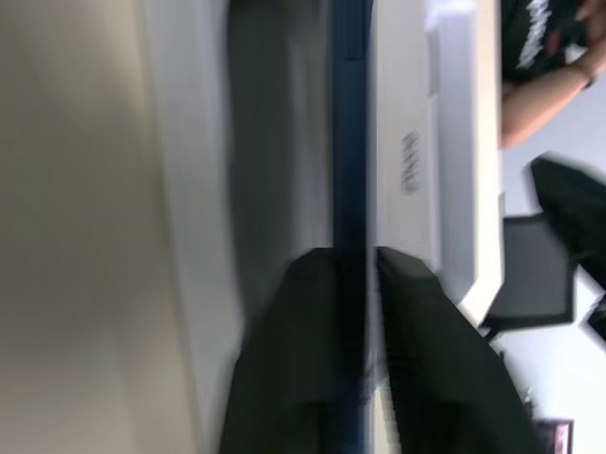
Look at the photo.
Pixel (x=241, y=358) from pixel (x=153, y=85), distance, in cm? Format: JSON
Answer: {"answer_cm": 6.4}
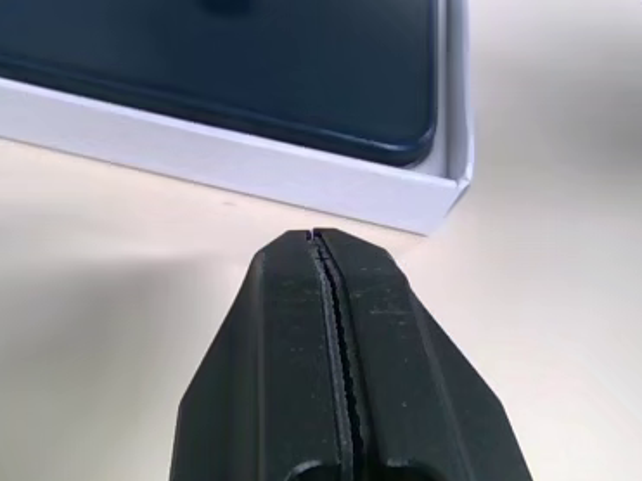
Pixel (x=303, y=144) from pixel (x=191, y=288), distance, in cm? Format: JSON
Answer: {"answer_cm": 4.0}
